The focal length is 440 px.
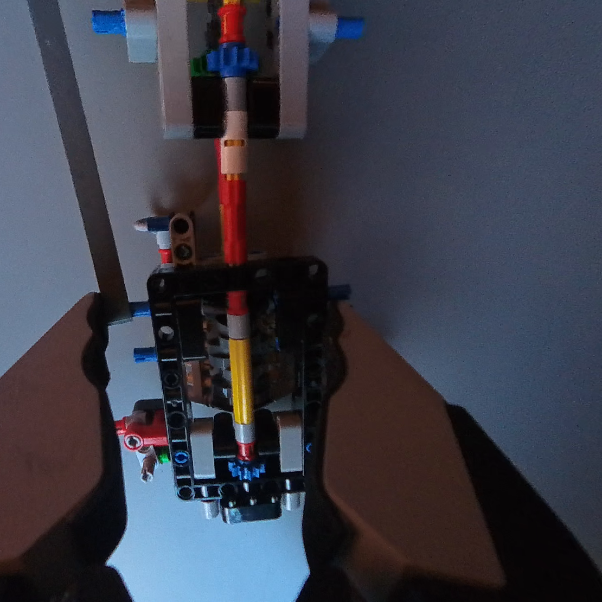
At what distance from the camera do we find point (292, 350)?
145 millimetres

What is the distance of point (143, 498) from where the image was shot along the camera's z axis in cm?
19.7

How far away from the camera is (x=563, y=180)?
0.195 metres

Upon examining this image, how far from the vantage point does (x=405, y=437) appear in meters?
0.085

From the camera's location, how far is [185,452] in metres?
0.139

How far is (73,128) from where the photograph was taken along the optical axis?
0.119m

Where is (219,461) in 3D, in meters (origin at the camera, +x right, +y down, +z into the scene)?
(-0.030, 0.058, 0.148)

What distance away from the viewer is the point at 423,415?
0.092m

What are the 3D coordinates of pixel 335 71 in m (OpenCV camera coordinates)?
(0.010, -0.083, 0.177)

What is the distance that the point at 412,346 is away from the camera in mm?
200

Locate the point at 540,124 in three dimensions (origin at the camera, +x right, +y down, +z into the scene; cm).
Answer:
(8.4, -6.3, 19.0)

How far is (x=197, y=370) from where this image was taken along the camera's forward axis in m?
0.144
